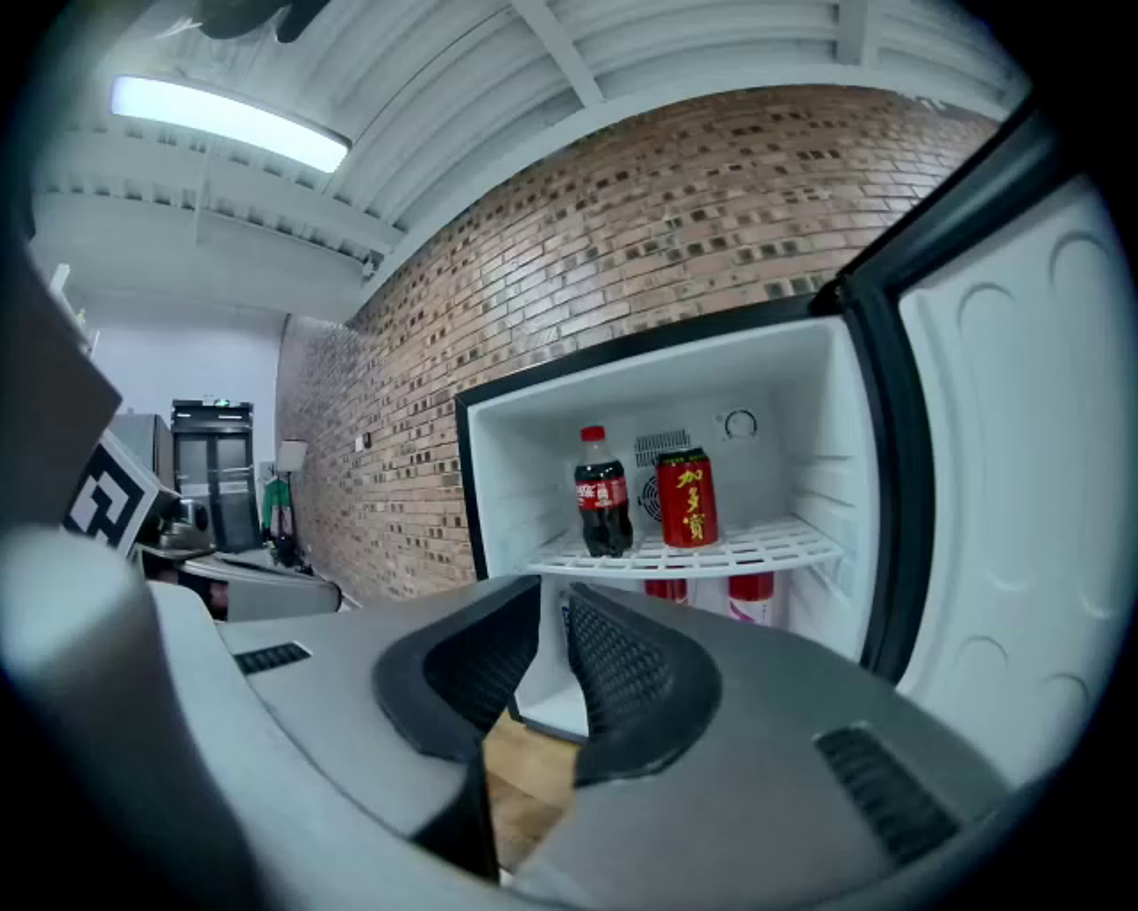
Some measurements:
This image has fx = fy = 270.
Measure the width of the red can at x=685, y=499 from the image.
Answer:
5.9 cm
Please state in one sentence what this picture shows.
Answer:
The picture shows a wide-angle view of a gripper in front of an open refrigerator containing several drinks, beside a brick wall.
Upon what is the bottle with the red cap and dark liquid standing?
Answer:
It is standing on the white wire shelf inside the refrigerator.
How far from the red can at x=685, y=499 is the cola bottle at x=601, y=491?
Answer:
9.3 cm
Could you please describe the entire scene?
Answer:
The jaws of a grey and black gripper extend toward a small open refrigerator with a white interior and a few beverages inside. A brick wall rises behind the refrigerator beneath a pale, beamed ceiling with a bright rectangular light. Farther back on the left, there are dark double doors and assorted furnishings.
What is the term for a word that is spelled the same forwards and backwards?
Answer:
A palindrome
